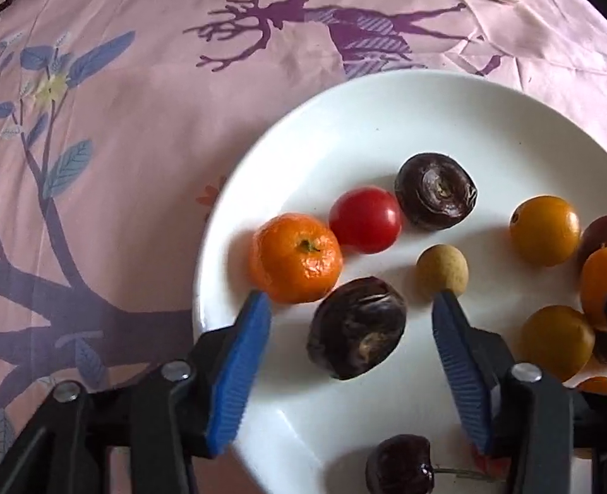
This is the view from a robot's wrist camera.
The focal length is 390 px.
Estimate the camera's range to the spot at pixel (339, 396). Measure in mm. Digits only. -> 159
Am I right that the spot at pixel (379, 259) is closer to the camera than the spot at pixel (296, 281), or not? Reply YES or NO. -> NO.
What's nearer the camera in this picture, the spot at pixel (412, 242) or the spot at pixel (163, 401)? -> spot at pixel (163, 401)
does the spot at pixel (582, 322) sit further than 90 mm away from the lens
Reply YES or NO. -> YES.
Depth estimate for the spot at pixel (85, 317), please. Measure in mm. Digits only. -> 171
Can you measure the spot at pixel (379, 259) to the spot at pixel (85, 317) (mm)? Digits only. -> 150
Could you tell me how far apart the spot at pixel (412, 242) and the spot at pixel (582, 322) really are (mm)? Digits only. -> 92
